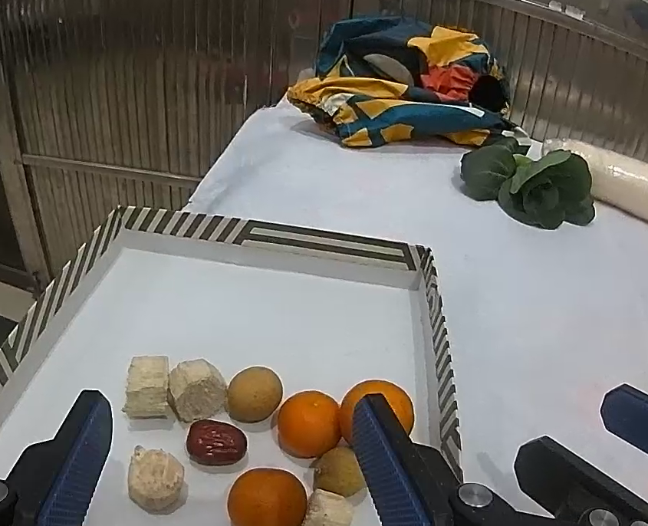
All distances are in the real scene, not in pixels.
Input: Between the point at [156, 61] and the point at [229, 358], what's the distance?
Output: 71 cm
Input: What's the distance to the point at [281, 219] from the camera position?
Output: 39 cm
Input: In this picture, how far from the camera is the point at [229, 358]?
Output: 26 cm
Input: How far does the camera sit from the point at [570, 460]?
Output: 11 cm
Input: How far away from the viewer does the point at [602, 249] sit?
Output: 44 cm
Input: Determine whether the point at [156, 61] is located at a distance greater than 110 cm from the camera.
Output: Nope
